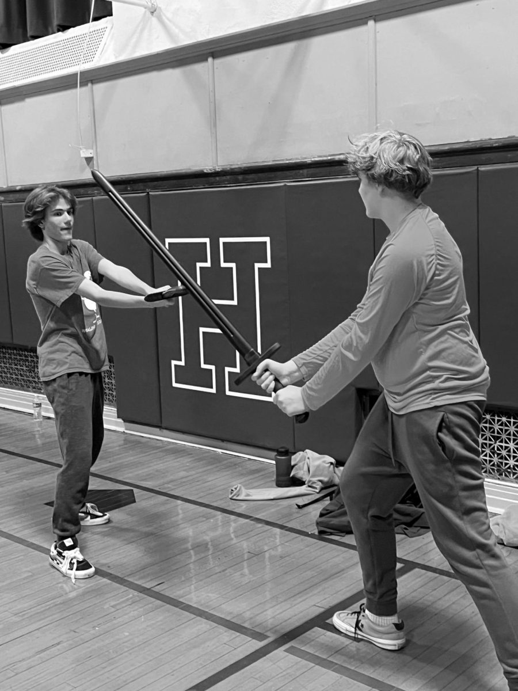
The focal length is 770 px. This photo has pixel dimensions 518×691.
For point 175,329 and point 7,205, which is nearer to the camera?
point 175,329

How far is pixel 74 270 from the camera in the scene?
3.29 m

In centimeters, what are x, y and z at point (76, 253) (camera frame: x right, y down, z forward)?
(-82, -41, 345)

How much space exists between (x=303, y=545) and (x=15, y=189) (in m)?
4.06

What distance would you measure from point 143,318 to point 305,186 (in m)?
1.64

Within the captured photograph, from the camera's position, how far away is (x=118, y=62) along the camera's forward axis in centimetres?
516

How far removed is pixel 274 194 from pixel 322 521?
6.14 ft

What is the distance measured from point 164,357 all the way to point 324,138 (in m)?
1.85

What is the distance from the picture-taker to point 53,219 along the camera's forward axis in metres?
3.26

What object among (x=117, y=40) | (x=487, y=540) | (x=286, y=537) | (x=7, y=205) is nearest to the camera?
(x=487, y=540)

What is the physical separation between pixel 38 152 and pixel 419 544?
430 centimetres

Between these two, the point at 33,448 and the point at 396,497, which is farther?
the point at 33,448

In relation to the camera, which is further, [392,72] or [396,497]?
[392,72]

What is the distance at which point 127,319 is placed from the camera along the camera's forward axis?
542cm

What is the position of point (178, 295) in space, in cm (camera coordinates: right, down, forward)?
(-30, -19, 291)

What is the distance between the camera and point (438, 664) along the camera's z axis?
2.47 metres

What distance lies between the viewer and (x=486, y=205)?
3555 mm

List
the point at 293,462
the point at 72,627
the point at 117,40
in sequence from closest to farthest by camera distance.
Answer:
the point at 72,627, the point at 293,462, the point at 117,40

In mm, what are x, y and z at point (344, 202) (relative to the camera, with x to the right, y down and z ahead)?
(453, -758, 4094)

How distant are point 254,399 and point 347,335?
98.2 inches

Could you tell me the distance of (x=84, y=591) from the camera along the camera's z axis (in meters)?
3.13

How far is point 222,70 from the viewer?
15.4 feet

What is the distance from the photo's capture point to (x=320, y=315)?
431 centimetres
